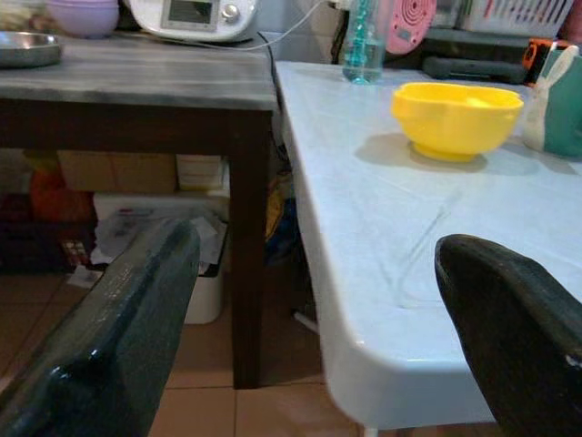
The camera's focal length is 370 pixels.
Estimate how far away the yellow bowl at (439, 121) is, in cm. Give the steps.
Real span: about 9.8 cm
Opposite edges: (395, 117), (513, 128)
Span in pixels = sqrt((513 - 395)^2 + (128 - 117)^2) = 119 px
Depth = focal length * real span / span in pixels = 370 * 9.8 / 119 = 30.5 cm
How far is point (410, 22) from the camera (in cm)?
72.9
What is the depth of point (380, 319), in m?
0.161
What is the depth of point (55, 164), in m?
1.055
